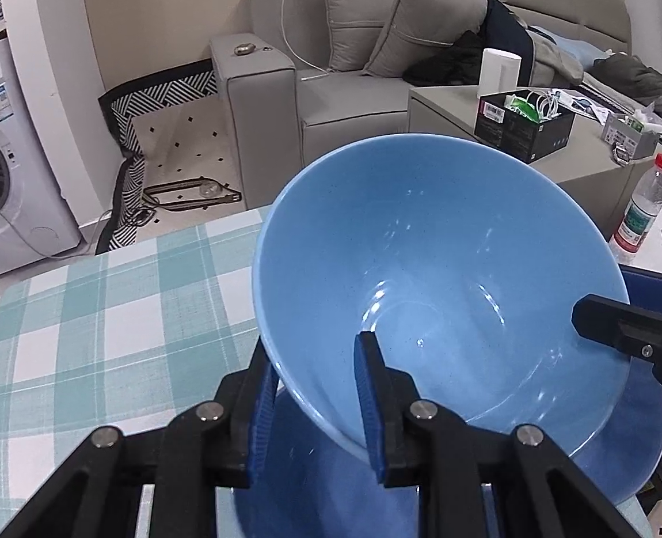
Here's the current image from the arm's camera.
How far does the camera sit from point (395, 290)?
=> It's 19.5 centimetres away.
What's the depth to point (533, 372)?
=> Close to 15.5 centimetres.
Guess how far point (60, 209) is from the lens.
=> I'd say 97.0 centimetres.
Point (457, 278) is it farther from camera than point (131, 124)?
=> nope
